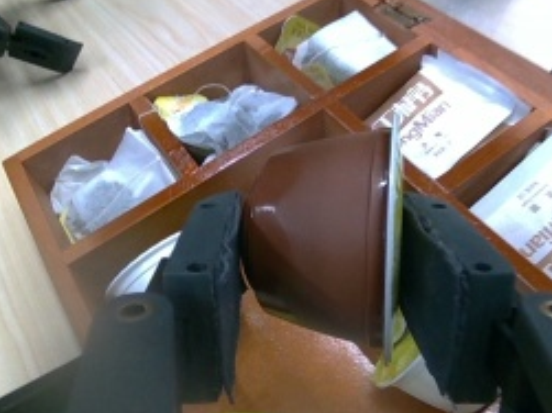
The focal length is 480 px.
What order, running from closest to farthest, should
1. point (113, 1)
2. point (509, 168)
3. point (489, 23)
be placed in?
1. point (509, 168)
2. point (489, 23)
3. point (113, 1)

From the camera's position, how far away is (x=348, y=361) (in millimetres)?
195

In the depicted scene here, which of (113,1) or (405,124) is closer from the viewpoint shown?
(405,124)

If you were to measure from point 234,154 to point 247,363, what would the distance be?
0.087 meters

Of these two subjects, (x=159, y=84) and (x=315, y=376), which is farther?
(x=159, y=84)

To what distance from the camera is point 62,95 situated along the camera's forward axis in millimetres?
315

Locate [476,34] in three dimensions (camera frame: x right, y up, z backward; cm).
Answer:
(9.6, 8.3, -22.6)

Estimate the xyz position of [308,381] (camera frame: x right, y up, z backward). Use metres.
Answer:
(0.013, -0.070, -0.193)

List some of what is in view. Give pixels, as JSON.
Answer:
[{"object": "brown capsule", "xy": [319, 233]}]

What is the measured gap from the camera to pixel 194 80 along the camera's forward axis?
9.28 inches

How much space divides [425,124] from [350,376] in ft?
0.367

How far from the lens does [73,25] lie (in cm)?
36.3

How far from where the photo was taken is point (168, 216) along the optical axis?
191 mm

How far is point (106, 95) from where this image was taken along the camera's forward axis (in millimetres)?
312

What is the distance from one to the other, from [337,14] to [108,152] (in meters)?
0.142

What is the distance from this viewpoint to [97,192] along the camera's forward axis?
0.700ft

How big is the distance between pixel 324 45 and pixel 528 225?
0.412ft

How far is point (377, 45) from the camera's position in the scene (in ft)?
0.758
